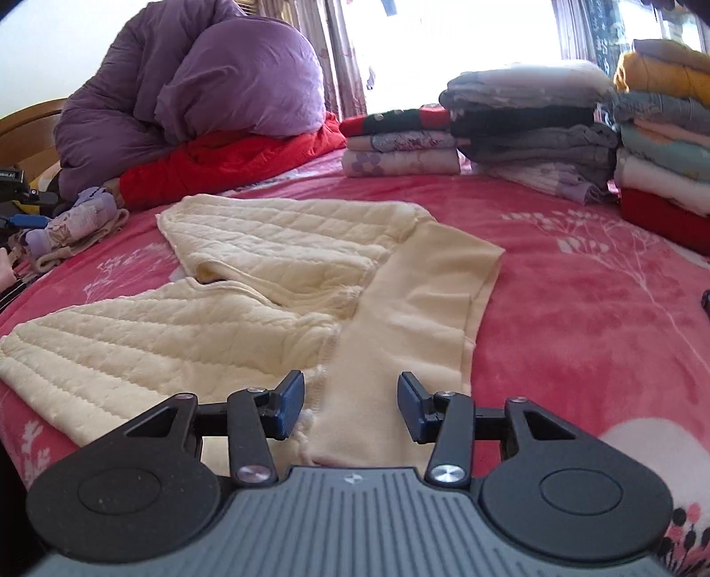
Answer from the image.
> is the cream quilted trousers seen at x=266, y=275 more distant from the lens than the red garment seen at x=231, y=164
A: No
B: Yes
A
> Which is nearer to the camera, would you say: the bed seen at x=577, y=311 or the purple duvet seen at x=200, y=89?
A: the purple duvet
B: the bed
B
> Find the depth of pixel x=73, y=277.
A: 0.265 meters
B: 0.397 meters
B
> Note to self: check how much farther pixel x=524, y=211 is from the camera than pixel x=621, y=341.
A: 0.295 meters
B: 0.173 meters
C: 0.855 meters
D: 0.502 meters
B
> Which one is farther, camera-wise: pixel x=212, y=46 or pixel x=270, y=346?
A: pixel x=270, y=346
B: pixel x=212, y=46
B
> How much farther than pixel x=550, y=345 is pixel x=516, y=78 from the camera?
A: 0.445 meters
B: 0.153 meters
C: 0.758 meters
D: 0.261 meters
B
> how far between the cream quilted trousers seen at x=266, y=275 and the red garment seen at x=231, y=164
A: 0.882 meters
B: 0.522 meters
B
